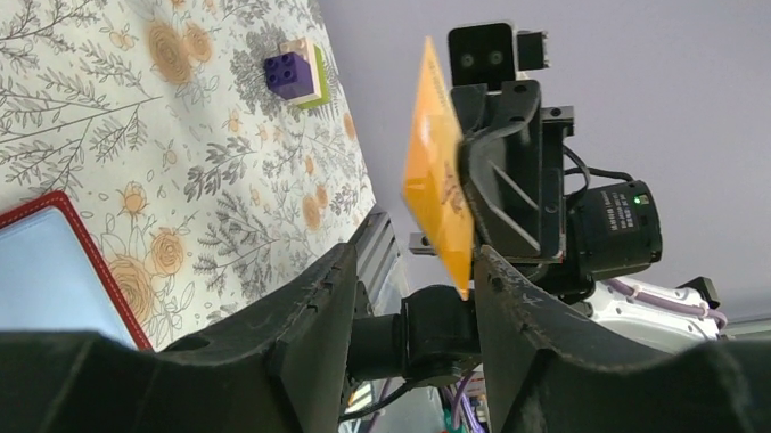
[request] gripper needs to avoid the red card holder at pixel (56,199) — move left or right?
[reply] Right.
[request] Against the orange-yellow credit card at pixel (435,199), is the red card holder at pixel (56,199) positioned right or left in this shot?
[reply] Left.
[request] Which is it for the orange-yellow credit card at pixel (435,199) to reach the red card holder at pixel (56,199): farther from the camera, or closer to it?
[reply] Farther.
